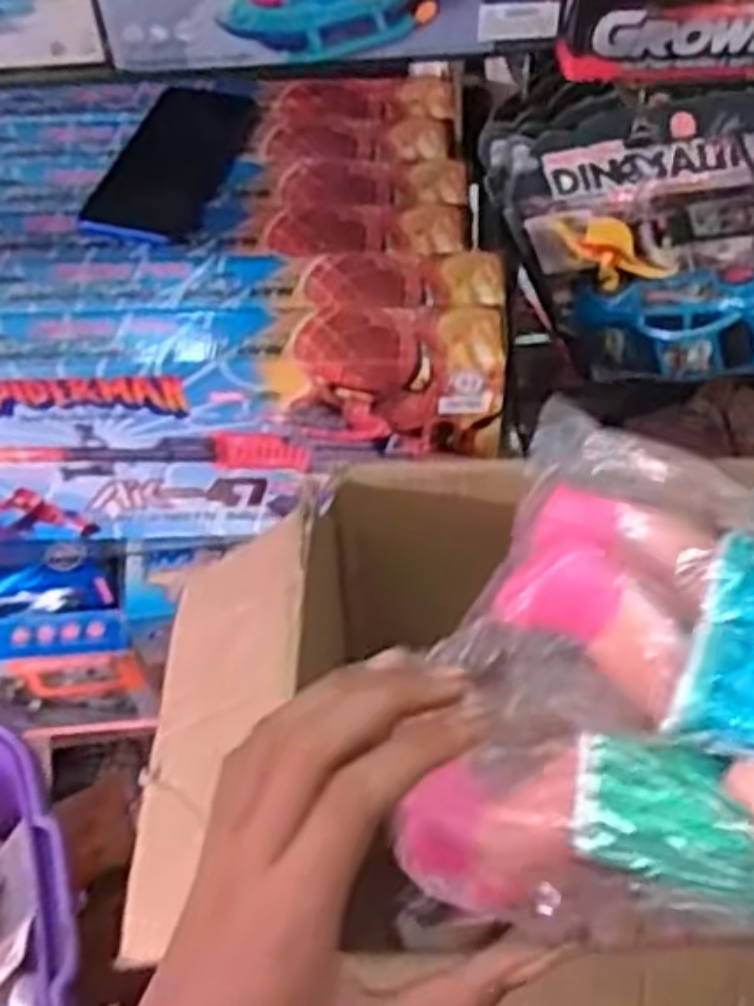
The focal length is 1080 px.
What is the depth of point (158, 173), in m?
0.772
